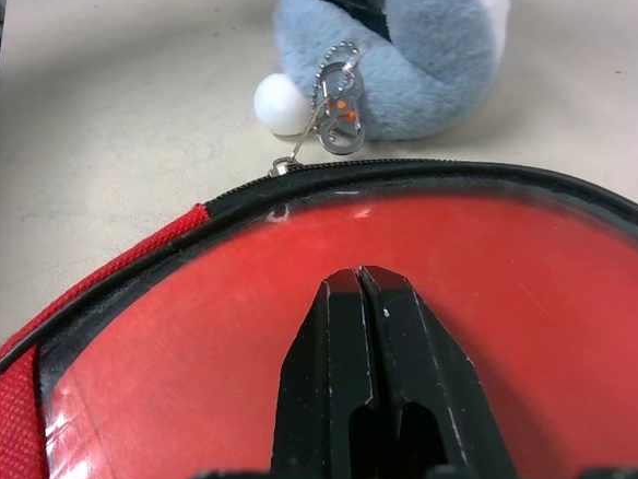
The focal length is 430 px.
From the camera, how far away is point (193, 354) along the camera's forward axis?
0.329 ft

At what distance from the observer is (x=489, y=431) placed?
0.06 meters

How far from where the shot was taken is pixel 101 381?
0.318ft

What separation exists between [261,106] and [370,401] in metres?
0.12

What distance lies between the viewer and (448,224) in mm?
117

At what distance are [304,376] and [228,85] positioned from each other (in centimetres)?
14.5

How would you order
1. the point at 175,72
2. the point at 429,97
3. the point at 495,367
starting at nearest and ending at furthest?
the point at 495,367 → the point at 429,97 → the point at 175,72

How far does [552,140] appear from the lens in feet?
0.50

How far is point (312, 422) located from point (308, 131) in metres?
0.12

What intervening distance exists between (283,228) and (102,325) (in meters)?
0.05

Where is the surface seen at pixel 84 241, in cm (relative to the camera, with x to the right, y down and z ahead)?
(-7.7, 0.1, 13.9)

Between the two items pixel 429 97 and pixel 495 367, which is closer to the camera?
pixel 495 367

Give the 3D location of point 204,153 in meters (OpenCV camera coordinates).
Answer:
(-0.042, -0.032, 0.158)

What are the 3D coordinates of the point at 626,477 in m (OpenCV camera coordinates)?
(0.034, 0.026, 0.048)

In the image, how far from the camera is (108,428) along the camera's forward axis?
0.09m

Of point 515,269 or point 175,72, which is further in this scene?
point 175,72

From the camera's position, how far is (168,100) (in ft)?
0.58

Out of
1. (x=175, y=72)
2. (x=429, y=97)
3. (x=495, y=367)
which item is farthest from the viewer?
(x=175, y=72)

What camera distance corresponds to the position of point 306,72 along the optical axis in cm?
14.2

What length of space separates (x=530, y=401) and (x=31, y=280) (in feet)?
0.47

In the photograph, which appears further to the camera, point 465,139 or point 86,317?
point 465,139

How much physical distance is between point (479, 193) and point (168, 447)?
0.10 metres

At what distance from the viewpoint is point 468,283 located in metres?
0.11
